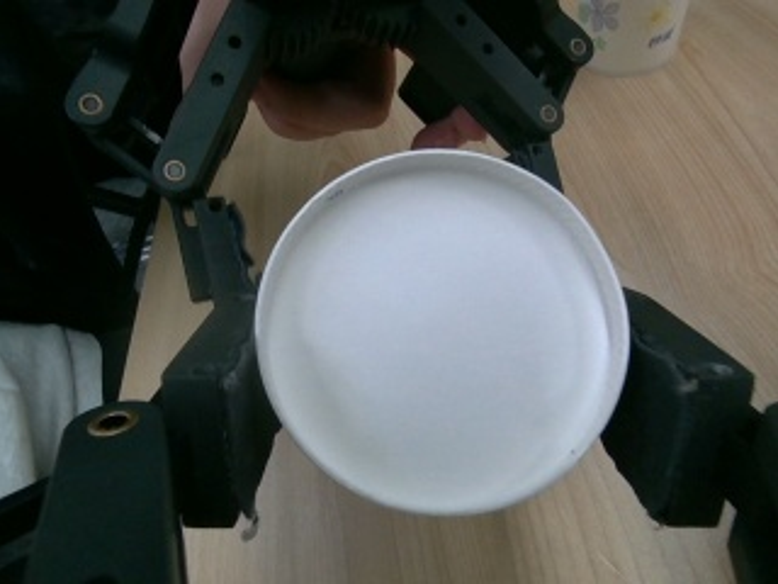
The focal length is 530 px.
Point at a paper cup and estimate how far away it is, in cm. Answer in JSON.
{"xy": [443, 322], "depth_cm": 7.9}
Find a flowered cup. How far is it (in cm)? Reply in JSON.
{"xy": [633, 27], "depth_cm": 28.5}
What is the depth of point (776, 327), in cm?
20.1
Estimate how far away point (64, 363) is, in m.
0.328
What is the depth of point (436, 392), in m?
0.077
